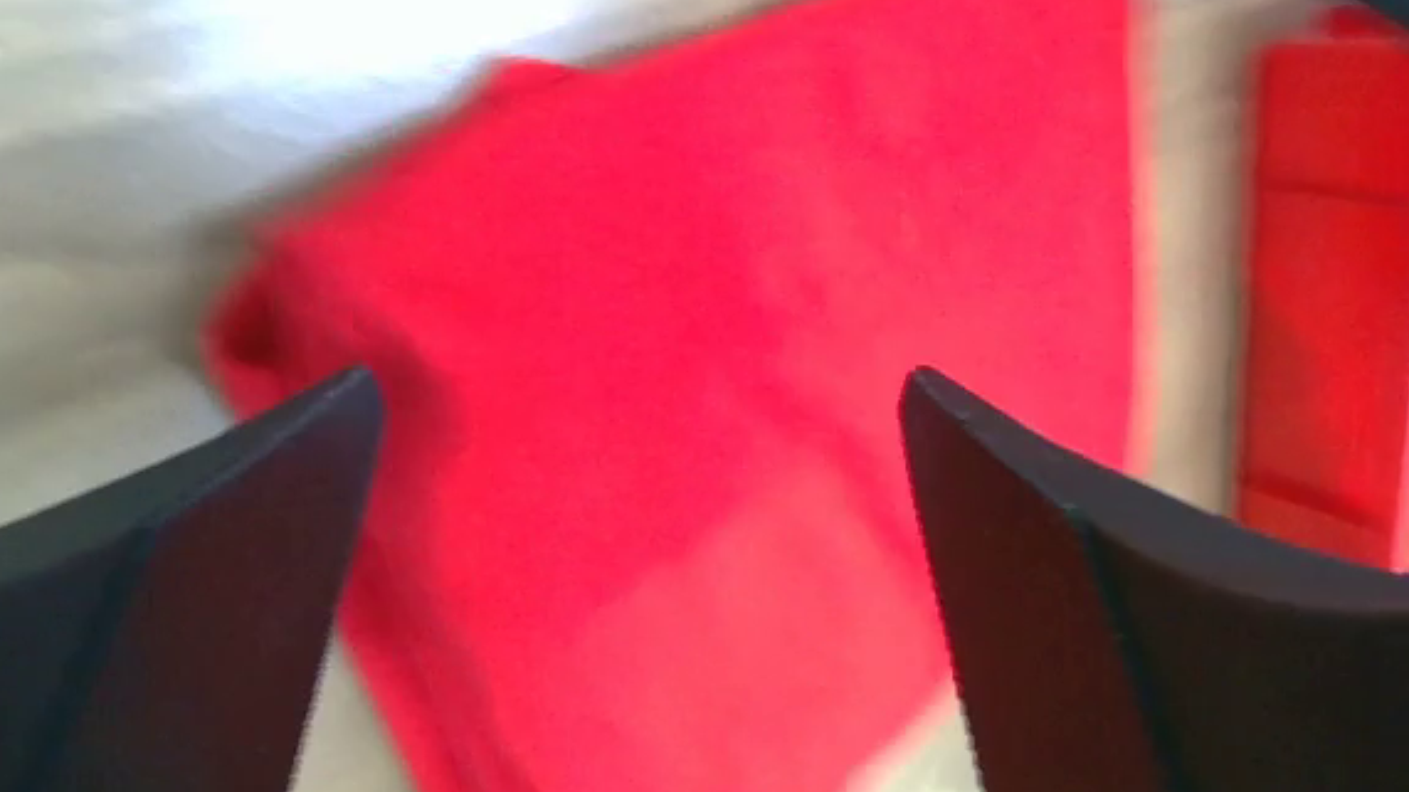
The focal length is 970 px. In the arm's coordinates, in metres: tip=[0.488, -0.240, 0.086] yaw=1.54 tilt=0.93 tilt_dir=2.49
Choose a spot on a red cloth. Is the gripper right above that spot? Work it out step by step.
Red cloth: at (637, 294)
Where the gripper would land: (492, 331)
Error right in the picture ≈ 0.035 m
Error up in the picture ≈ 0.003 m
Picture right, in the arm's axes = (cos(yaw), sin(yaw)) = (cos(1.54), sin(1.54)) = (0.031, 1.000)
Picture up, in the arm's axes = (-sin(yaw), cos(yaw)) = (-1.000, 0.031)
Move = error right × picture right + error up × picture up = 0.035 × (0.031, 1.000) + 0.003 × (-1.000, 0.031) = (-0.002, 0.035) m
Target = tip + move = (0.488, -0.240) + (-0.002, 0.035) = (0.486, -0.205) m
Length of the move = √((-0.002)² + 0.035²) = 0.035 m
Lined up (within 0.02 m)? 0.035 ≥ 0.02, so no
